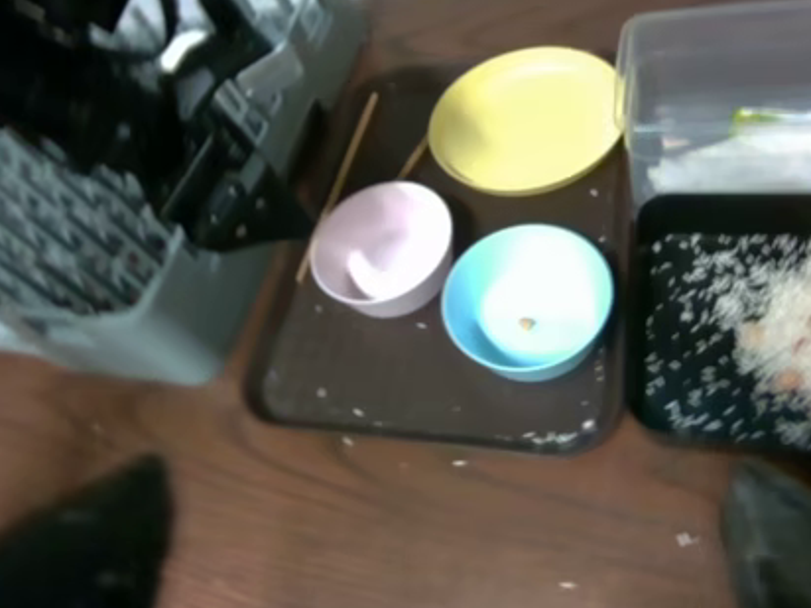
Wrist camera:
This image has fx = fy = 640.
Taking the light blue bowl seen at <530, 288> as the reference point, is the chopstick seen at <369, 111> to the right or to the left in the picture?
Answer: left
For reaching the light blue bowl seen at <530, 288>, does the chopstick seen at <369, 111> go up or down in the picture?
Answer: down
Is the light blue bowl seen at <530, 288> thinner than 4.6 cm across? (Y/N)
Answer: N.
